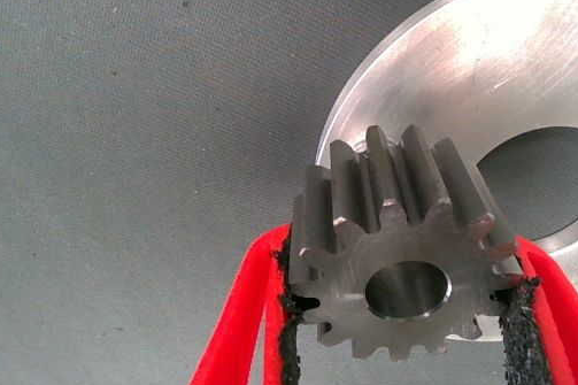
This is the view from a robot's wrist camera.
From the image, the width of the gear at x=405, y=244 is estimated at 3.8 cm.
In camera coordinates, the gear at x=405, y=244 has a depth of 7.4 cm.
